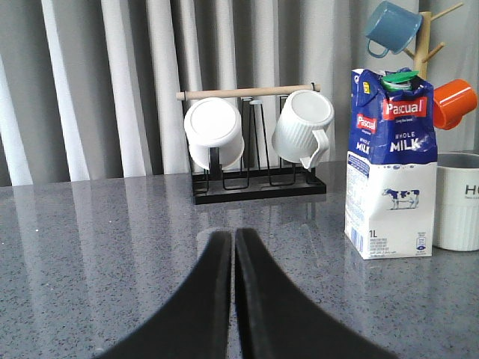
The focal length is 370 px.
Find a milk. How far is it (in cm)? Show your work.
Position in the image: (388, 164)
Endpoints: (388, 257), (395, 72)
Size in pixels = √((395 − 388)² + (257 − 72)²) = 185 px
Physical size ≈ 19.7 cm
Distance from the camera = focal length × physical size ÷ size in pixels = 370 × 19.7 ÷ 185 = 39.4 cm
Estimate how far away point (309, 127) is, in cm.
54.3
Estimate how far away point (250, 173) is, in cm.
72.4
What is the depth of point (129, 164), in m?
0.77
